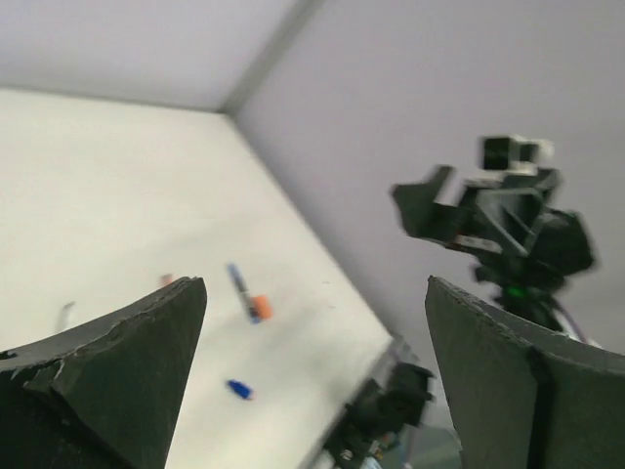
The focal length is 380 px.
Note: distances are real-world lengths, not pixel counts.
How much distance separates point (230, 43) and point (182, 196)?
388 millimetres

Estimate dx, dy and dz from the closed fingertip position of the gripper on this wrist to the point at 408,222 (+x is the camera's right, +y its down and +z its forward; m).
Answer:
(0.105, -0.036, 0.273)

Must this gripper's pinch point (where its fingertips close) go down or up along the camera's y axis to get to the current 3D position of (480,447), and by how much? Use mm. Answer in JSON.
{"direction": "down", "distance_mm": 36}

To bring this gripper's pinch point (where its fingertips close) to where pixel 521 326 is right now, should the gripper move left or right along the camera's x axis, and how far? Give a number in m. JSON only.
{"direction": "right", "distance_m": 0.051}

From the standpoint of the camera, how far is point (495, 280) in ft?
1.526

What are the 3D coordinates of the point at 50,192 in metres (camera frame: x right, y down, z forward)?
(-0.353, -0.061, 0.509)

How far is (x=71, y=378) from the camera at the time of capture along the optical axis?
0.230 ft

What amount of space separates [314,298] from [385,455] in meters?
0.301

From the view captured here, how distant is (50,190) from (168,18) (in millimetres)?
381

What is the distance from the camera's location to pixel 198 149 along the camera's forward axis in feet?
2.623

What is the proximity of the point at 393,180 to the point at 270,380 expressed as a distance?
51.1 centimetres

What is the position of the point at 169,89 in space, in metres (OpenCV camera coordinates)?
(-0.312, -0.324, 0.827)

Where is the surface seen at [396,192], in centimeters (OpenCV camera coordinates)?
(8.8, -4.7, 40.0)

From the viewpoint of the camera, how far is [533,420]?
7.4 centimetres

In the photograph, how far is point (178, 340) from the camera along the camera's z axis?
12.3 centimetres

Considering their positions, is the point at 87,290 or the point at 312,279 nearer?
the point at 87,290

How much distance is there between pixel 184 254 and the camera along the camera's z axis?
23.80 inches

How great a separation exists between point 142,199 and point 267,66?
0.525 m

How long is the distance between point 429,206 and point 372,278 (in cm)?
51.3

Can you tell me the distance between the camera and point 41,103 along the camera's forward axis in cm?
59.1

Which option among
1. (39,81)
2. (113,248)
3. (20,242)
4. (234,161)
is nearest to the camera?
(20,242)

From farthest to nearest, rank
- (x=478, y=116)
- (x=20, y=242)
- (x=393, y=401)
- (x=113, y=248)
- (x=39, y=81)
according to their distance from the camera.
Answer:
(x=478, y=116), (x=39, y=81), (x=393, y=401), (x=113, y=248), (x=20, y=242)

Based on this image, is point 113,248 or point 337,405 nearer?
point 113,248

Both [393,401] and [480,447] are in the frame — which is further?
[393,401]

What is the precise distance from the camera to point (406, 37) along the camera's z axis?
2.589 ft

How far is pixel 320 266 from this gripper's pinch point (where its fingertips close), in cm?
70.0

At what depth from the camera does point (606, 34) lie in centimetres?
63.8
